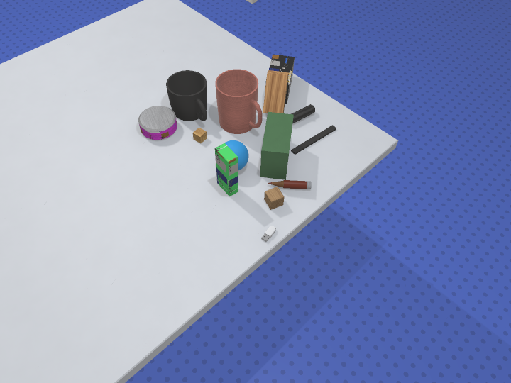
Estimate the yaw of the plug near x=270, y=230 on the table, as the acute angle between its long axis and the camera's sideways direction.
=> 56 degrees
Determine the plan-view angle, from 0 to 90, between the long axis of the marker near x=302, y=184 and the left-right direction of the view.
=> 2 degrees
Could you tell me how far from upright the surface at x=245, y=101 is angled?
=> 1 degree
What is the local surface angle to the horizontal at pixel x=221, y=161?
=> 90 degrees
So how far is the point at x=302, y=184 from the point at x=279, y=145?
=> 4 inches
